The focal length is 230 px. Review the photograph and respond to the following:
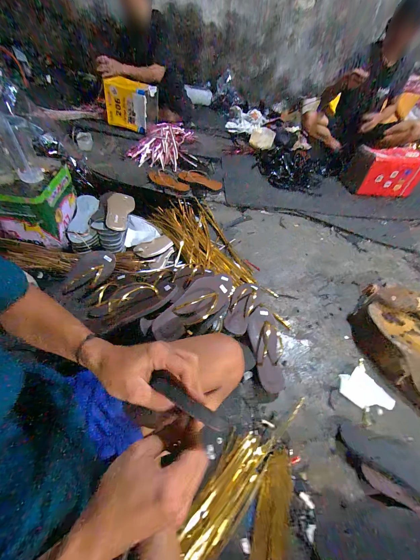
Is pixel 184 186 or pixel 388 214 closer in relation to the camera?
pixel 184 186

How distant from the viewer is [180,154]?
1.309 meters

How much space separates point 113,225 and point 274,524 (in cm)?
88.3

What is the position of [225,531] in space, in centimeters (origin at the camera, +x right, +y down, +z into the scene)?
(3.1, 48.2, 43.2)

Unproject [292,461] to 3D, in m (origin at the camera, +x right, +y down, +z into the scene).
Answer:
(0.191, 0.422, 0.524)

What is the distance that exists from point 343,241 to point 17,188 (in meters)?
1.306

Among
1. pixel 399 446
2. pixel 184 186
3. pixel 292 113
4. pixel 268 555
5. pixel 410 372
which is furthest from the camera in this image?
pixel 292 113

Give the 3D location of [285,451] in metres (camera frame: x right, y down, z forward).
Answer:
(0.179, 0.408, 0.535)

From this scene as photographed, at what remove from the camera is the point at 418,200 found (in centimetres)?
132.5

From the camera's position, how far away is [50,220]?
713 mm

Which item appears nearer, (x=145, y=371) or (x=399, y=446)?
(x=145, y=371)

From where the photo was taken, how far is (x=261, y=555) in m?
0.424

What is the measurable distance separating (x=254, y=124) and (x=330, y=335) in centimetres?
172.8

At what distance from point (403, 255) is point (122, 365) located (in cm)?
139.6

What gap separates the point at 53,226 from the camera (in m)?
0.724

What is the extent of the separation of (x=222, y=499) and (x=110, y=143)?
1596mm

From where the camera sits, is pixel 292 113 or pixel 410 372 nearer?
pixel 410 372

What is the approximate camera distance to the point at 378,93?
149.3cm

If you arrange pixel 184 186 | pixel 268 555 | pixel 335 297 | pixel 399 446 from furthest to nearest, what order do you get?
pixel 184 186
pixel 335 297
pixel 399 446
pixel 268 555

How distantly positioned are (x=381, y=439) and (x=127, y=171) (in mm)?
1563

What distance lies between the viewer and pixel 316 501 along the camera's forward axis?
1.579 feet

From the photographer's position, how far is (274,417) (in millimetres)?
578

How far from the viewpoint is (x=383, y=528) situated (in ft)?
1.486
